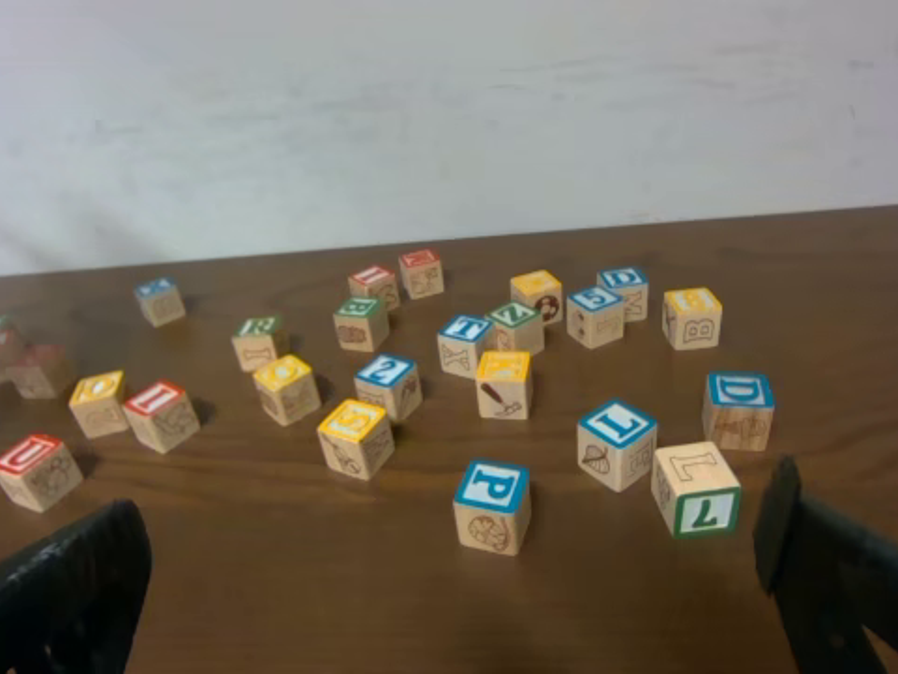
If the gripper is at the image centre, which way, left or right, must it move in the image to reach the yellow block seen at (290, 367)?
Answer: left
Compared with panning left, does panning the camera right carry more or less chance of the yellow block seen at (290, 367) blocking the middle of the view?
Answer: less
